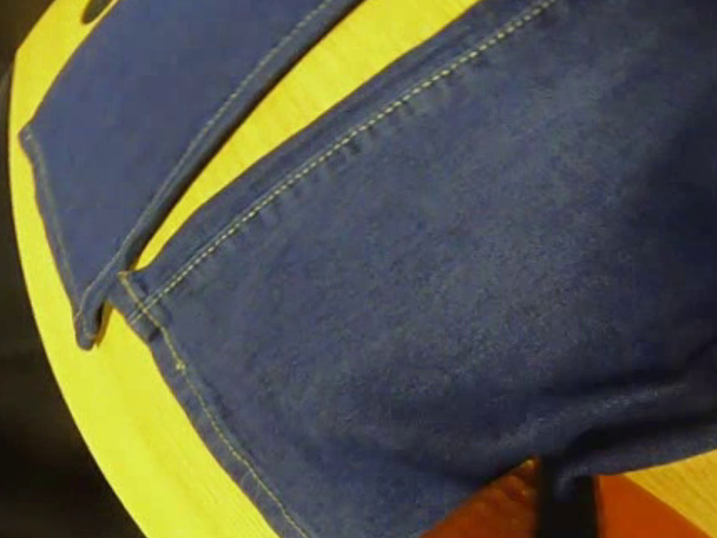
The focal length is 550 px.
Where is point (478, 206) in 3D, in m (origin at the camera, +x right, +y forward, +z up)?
(0.031, 0.136, 0.019)

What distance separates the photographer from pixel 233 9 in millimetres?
197

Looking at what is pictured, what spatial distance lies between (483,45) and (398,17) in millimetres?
39

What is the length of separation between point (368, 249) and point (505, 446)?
0.236 ft

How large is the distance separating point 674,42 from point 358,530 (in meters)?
0.188

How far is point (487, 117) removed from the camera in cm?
13.6

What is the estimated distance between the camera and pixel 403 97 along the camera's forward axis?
0.489ft

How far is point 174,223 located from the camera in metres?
0.205

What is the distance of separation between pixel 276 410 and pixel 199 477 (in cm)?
6.7

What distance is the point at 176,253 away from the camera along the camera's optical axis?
0.645 feet

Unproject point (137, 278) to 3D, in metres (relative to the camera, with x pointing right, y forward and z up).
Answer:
(-0.093, 0.209, -0.004)

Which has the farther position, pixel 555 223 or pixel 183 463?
pixel 183 463

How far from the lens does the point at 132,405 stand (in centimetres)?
22.2

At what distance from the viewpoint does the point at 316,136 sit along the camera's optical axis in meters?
0.165

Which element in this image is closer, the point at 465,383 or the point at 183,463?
the point at 465,383

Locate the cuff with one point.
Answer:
(92, 291)

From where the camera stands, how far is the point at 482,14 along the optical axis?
13.9cm
